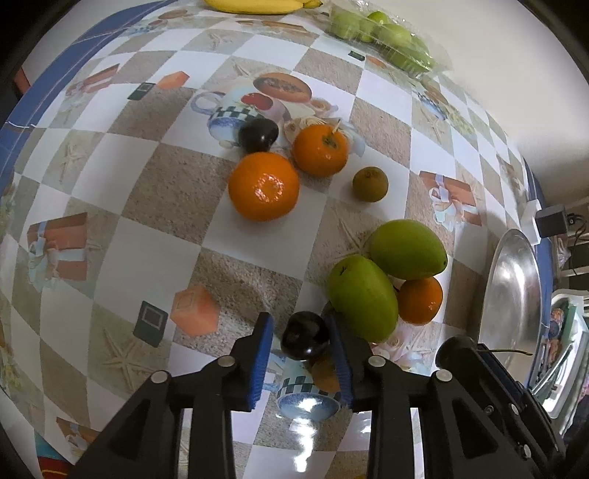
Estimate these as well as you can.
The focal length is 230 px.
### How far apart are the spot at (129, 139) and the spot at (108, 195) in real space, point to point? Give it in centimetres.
Approximately 4.9 centimetres.

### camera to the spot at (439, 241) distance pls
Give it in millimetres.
Approximately 116 millimetres.

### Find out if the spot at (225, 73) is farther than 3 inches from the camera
Yes

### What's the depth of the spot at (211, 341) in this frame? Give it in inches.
It's 4.8 inches away.

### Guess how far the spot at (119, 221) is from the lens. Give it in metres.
That's 0.117 metres.

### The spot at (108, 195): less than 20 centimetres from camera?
Yes

